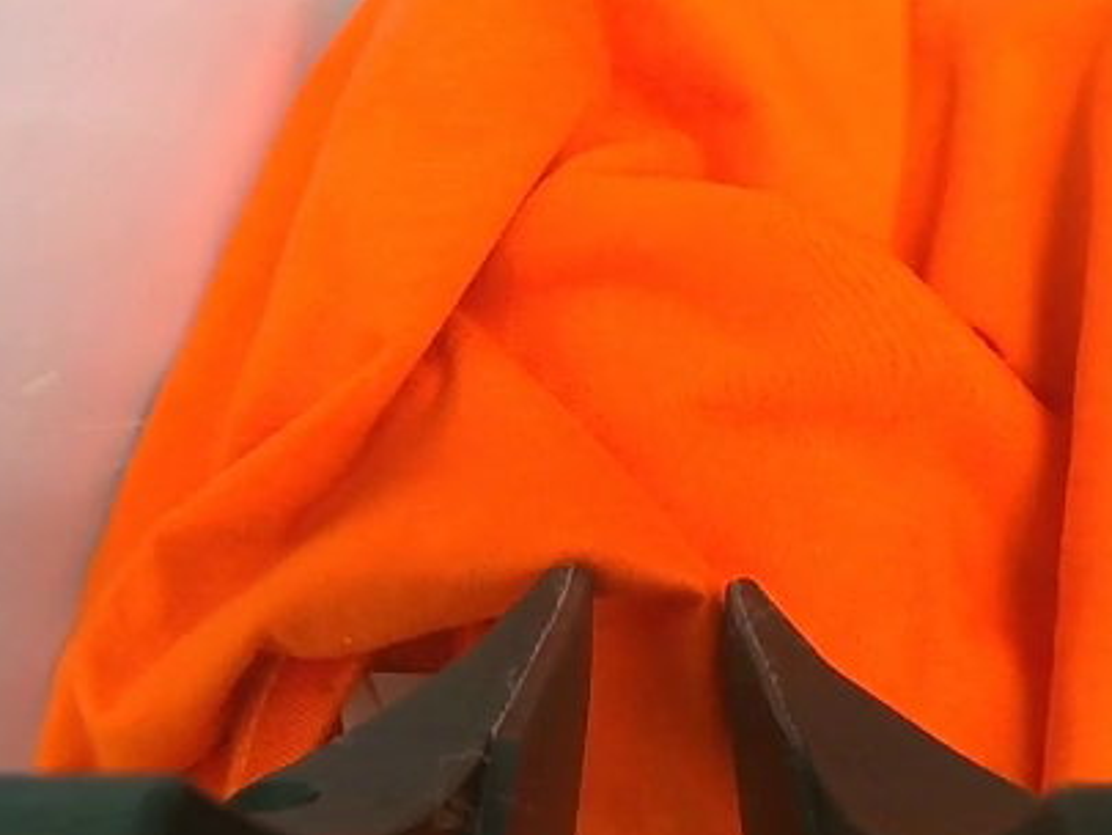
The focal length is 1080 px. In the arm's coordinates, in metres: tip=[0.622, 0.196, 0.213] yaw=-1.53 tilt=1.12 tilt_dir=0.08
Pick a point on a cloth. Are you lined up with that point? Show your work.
Cloth: at (676, 265)
Going straight down, the gripper lands at: (652, 603)
Gap right in the image ~ 0.002 m
Gap up in the image ~ 0.055 m
Image right, in the arm's axes = (cos(yaw), sin(yaw)) = (cos(-1.53), sin(-1.53)) = (0.041, -0.999)
Image up, in the arm's axes = (-sin(yaw), cos(yaw)) = (0.999, 0.041)
Move = gap right * image right + gap up * image up = 0.002 * (0.041, -0.999) + 0.055 * (0.999, 0.041) = (0.055, 0.000) m
Goal = tip + move = (0.622, 0.196) + (0.055, 0.000) = (0.677, 0.196) m
Distance to move = sqrt(0.055**2 + 0.000**2) = 0.055 m
Lined up (within 0.02 m)? 0.055 >= 0.02, so no
